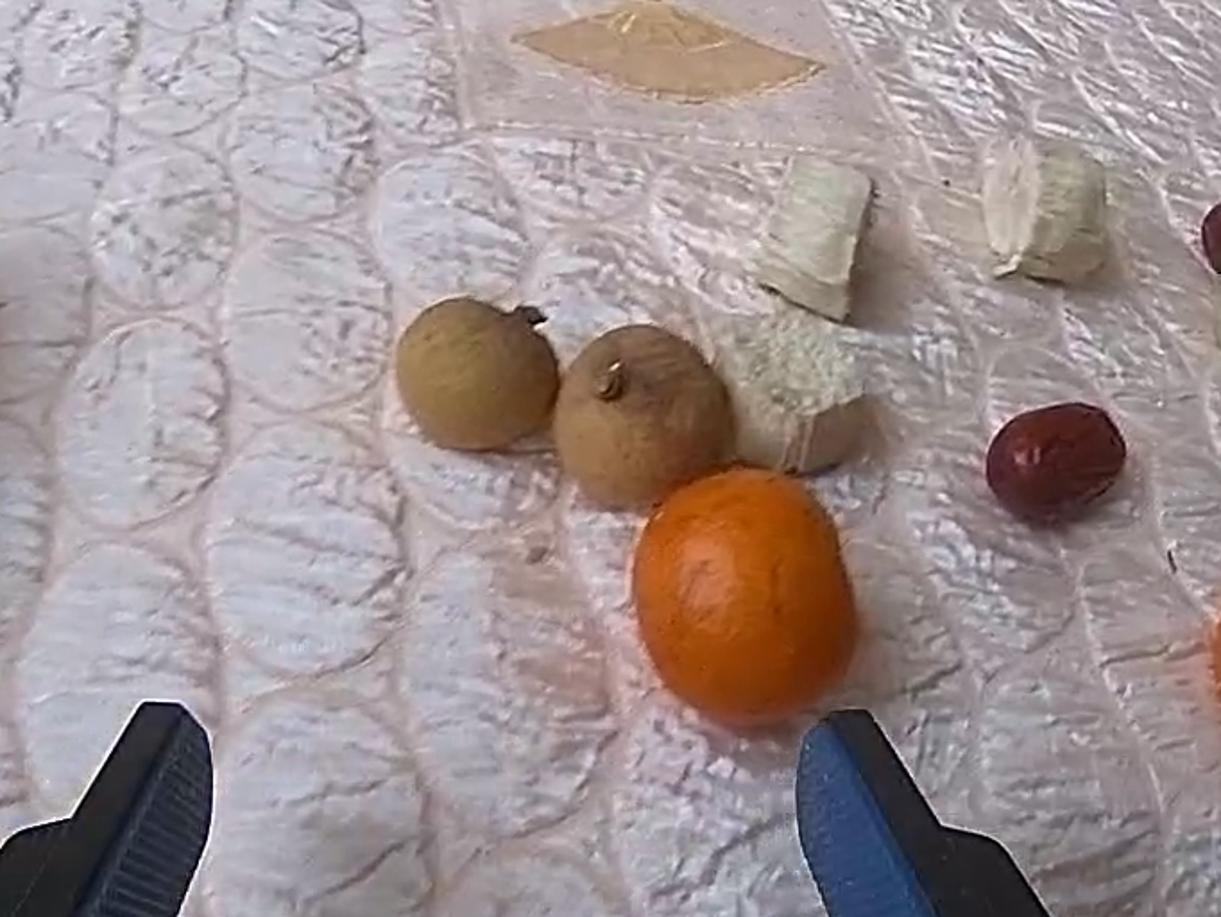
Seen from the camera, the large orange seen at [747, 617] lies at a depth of 13.6 cm.
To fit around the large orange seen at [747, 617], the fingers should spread 2.8 cm.
